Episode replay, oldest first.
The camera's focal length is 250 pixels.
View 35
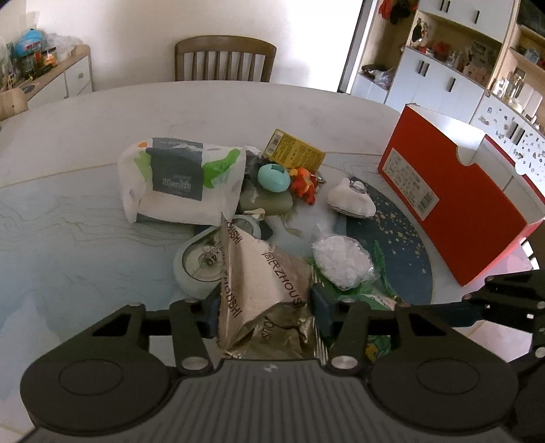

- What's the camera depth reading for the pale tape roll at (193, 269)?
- 7.2 in
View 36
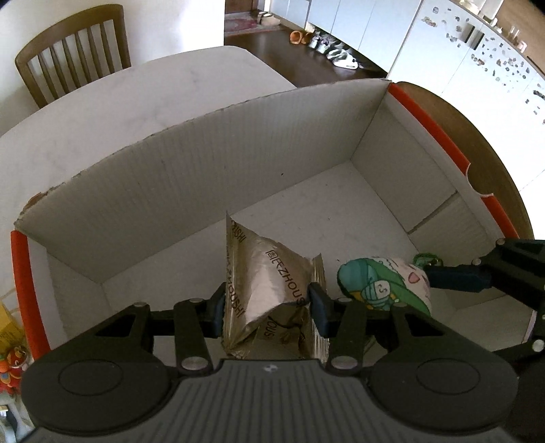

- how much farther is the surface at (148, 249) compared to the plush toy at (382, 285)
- 1.2 in
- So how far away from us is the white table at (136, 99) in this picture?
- 10.8 in
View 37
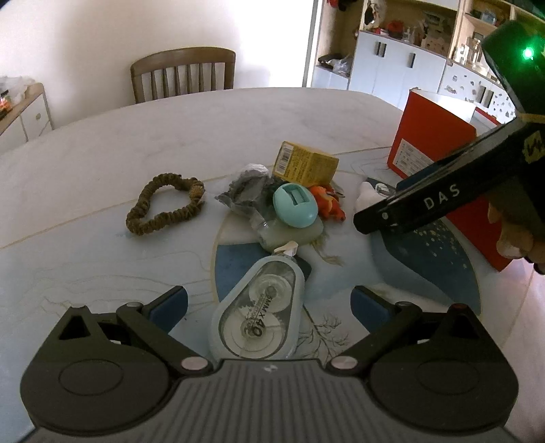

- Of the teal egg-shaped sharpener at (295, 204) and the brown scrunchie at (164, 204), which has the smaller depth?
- the teal egg-shaped sharpener
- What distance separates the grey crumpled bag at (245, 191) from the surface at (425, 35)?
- 102.0 in
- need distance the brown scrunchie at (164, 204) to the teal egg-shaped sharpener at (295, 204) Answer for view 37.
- 4.8 in
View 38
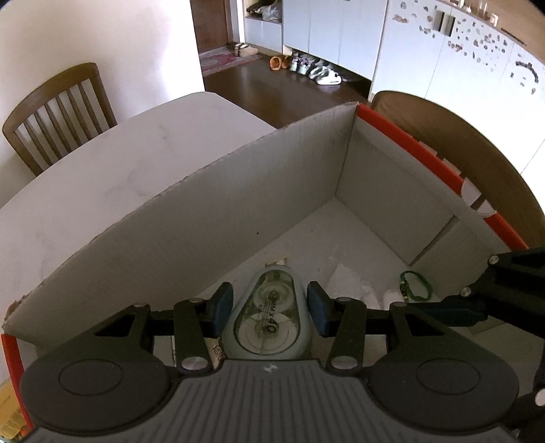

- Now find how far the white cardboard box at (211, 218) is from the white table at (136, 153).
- 8.8 in
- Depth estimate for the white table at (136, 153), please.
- 11.7 in
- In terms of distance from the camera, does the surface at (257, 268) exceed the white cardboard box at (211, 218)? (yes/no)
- yes
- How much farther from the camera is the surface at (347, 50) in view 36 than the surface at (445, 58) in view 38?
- 27.8 in
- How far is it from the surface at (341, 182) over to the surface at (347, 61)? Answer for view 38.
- 75.6 in
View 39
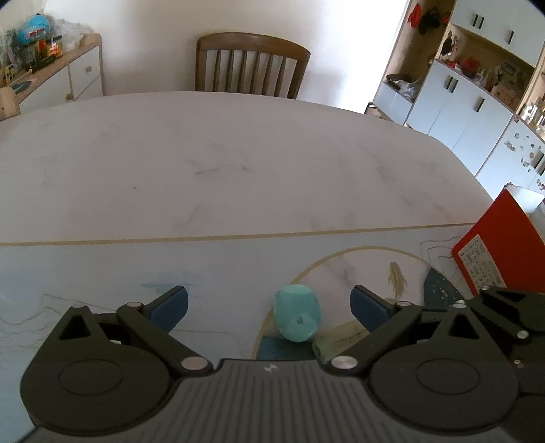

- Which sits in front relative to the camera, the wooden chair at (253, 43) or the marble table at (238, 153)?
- the marble table
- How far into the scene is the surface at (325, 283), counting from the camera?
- 7.7 in
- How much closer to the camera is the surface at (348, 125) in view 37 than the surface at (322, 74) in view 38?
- 55.6 in
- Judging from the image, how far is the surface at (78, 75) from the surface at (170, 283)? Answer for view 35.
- 40.4 in
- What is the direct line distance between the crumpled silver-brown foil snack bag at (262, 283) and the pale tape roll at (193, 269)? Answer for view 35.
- 2.7 in
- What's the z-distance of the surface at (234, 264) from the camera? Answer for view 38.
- 8.1 in
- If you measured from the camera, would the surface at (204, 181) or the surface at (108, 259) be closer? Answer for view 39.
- the surface at (108, 259)
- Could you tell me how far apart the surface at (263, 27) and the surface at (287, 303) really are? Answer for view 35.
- 48.3 in
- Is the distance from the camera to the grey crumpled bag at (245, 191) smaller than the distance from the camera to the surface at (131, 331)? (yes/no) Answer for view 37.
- no
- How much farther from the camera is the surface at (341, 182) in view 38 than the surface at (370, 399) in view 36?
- 7.2 in
